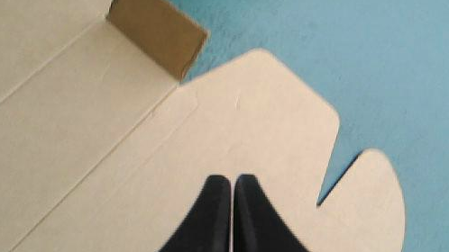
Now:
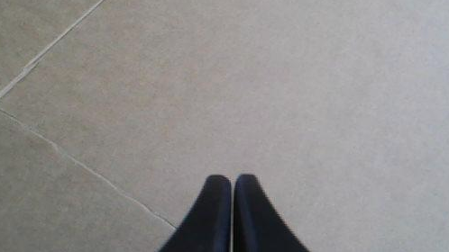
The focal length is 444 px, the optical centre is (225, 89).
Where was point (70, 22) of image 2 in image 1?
[6, 249]
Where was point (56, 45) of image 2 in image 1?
out of view
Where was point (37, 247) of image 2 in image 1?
out of view
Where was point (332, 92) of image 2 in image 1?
out of view
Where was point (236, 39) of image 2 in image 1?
out of view
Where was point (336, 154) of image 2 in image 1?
out of view
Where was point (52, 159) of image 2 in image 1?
out of view
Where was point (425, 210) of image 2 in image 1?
out of view
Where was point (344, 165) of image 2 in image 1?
out of view
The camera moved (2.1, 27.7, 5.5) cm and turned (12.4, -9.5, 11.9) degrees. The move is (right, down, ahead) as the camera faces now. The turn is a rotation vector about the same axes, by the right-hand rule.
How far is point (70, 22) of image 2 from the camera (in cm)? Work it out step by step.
In image 1: (6, 249)
Lens distortion: small
Corrected for the turn = (6, 249) rotated by (-12.4, 9.5, -11.9) degrees = (120, 392)
Disparity in y = 392 − 22 = 370 px
Pixels from centre = 392 − 89 = 303 px
Depth = (focal length × move down − pixels from centre × move ahead) / disparity = (444 × 27.7 − 303 × 5.5) / 370 = (12298.8 − 1666.5) / 370 = 10632.3 / 370 = 28.7 cm
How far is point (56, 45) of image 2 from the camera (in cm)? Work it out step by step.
In image 1: out of view, so can't triangulate
Depth ≈ 27.9 cm
